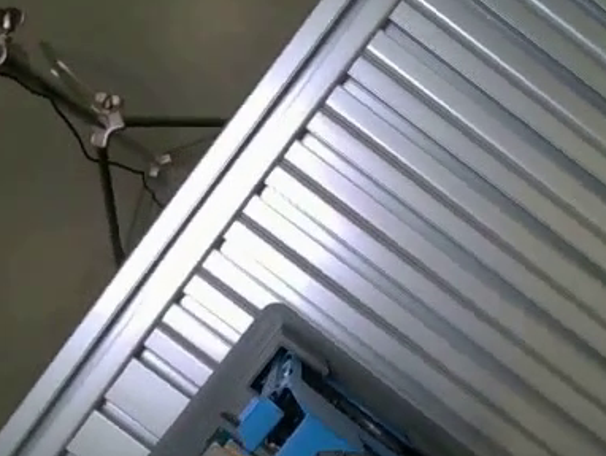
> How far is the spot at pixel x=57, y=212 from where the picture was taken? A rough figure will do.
121 cm from the camera.
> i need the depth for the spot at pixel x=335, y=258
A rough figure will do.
37 cm, roughly.
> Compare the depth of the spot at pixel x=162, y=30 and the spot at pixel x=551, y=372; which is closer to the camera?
The spot at pixel x=551, y=372.
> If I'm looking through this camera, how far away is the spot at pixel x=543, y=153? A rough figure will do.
Depth: 38 cm.
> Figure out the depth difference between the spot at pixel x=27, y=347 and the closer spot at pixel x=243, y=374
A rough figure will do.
84 cm, approximately.
